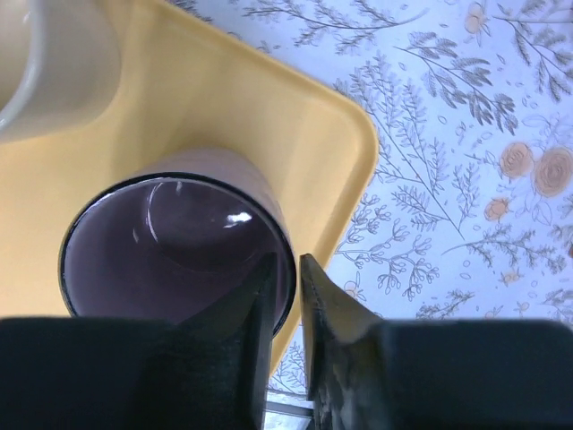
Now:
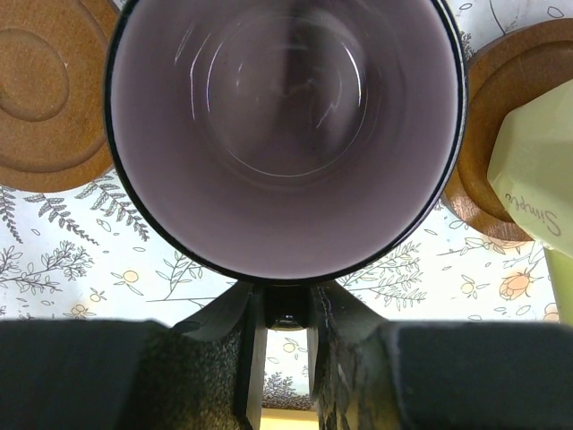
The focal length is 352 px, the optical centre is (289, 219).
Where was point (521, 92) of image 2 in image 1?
out of view
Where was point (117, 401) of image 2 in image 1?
on the gripper
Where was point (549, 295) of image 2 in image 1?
out of view
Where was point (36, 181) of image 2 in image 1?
out of view
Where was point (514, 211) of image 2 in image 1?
out of view
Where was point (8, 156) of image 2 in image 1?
out of view
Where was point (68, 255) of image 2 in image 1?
out of view
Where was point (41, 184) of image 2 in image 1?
out of view
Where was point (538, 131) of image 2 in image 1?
out of view
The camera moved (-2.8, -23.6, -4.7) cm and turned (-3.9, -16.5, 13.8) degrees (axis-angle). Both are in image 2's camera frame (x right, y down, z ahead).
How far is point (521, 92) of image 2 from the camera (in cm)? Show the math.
Same point in image 1: out of view, so can't triangulate
Depth by eye ≈ 16.8 cm
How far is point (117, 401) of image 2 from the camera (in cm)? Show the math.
Same point in image 1: it moves with the camera, so can't triangulate
Depth by eye ≈ 2.9 cm
